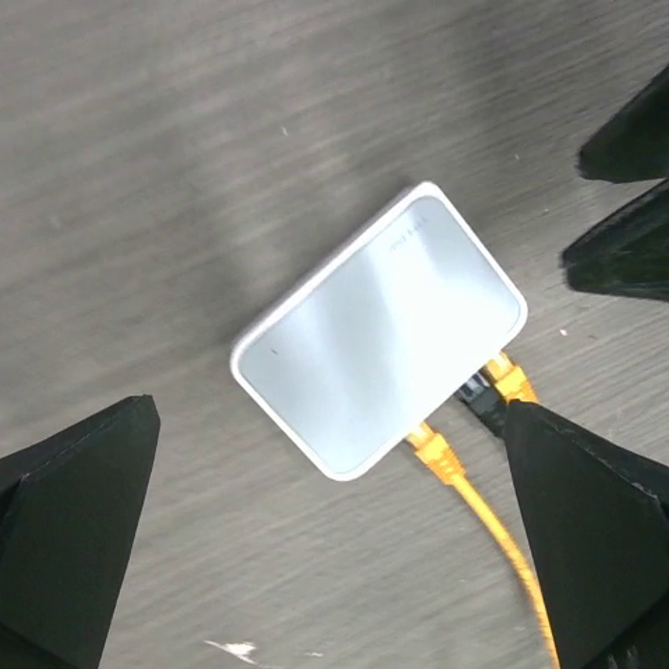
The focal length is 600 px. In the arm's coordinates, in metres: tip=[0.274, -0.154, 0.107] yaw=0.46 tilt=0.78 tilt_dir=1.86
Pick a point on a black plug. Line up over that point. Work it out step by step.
Black plug: pixel (477, 397)
Spot straight below the gripper: (295, 364)
Gap right in the picture ≈ 0.076 m
Gap up in the picture ≈ -0.018 m
Picture right, in the arm's axes = (cos(yaw), sin(yaw)) = (cos(0.46), sin(0.46)) = (0.896, 0.444)
Picture up, in the arm's axes = (-sin(yaw), cos(yaw)) = (-0.444, 0.896)
Move = gap right × picture right + gap up × picture up = 0.076 × (0.896, 0.444) + (-0.018) × (-0.444, 0.896) = (0.076, 0.018) m
Goal = tip + move = (0.274, -0.154) + (0.076, 0.018) = (0.350, -0.136) m
Distance to move = √(0.076² + 0.018²) = 0.078 m
Already lined up (within 0.02 m)? 0.078 ≥ 0.02, so no
